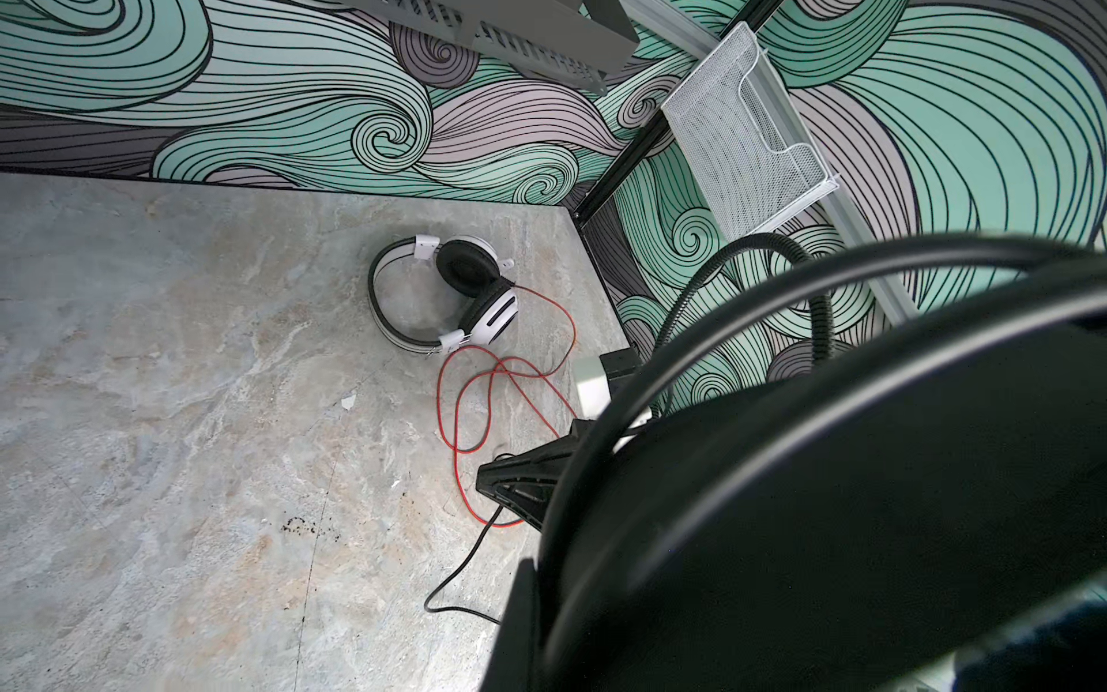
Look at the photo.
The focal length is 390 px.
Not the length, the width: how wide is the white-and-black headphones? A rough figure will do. Around 21 cm
